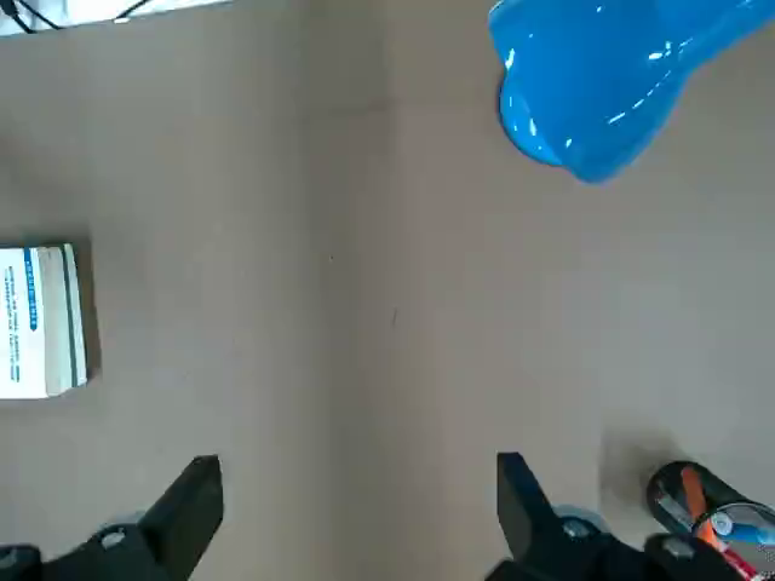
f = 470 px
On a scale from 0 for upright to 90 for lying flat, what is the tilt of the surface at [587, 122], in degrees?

69 degrees

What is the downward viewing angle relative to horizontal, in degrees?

84 degrees

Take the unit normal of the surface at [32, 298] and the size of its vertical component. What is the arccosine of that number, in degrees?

4 degrees

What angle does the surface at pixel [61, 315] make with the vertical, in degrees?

11 degrees

